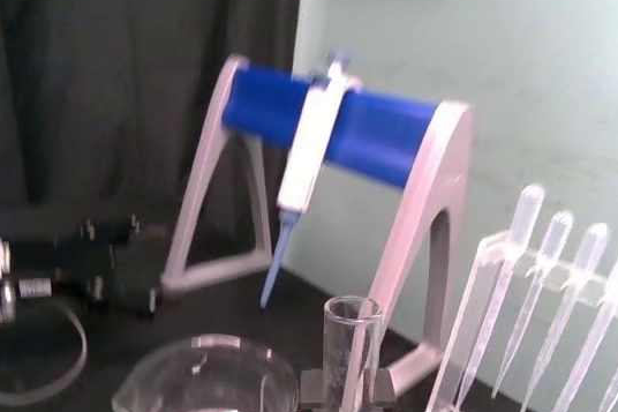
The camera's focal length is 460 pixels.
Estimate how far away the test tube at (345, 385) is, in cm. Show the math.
Physical size ≈ 1.6 cm
Edge pixels: (323, 385), (374, 386)
Size in the image = sqrt((374 - 323)^2 + (386 - 385)^2) = 51 px
Distance = focal length * physical size / size in the image = 460 * 1.6 / 51 = 14.4 cm
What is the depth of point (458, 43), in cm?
70.2
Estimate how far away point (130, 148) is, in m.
0.800
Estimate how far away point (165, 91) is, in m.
0.790
